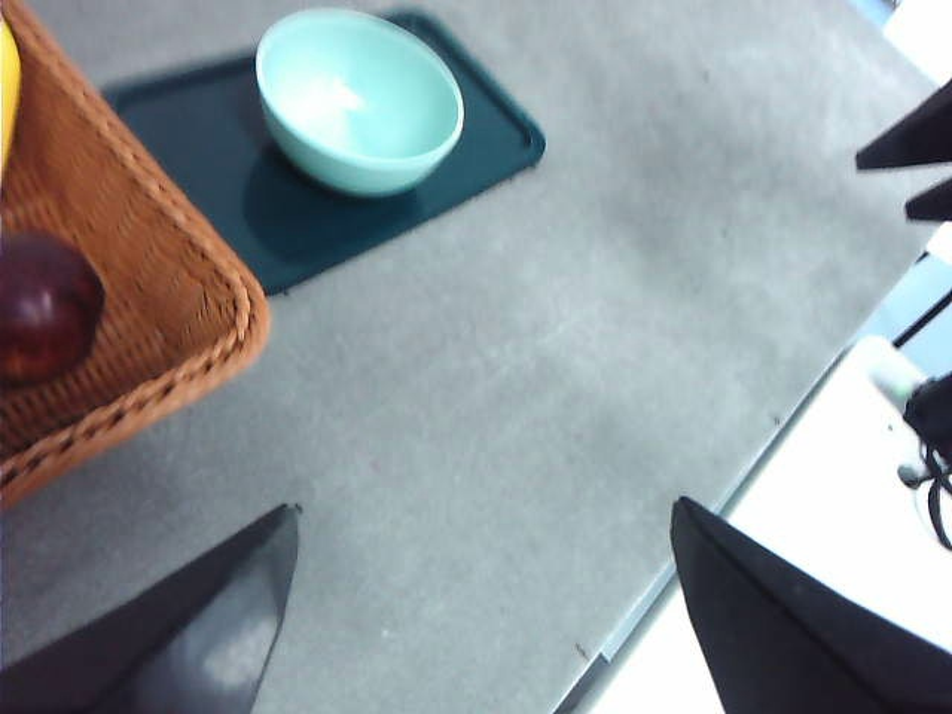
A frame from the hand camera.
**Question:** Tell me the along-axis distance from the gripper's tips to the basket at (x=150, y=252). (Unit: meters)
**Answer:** I'd say 0.216 meters.

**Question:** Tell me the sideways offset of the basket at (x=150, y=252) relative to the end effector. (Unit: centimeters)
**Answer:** 16.2 centimeters to the left.

